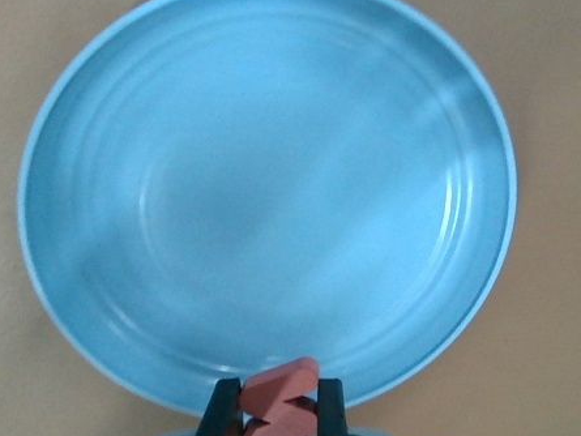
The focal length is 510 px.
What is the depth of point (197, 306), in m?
0.23
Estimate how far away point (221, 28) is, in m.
0.18
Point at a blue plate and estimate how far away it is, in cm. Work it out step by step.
Location: (266, 178)
Edge pixels: (19, 204), (514, 175)
Size in pixels = √((514 − 19)² + (204 − 175)²) = 496 px
True size ≈ 18.9 cm
Distance from the camera = focal length × true size ÷ size in pixels = 510 × 18.9 ÷ 496 = 19.4 cm
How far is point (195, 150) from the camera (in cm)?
20.4
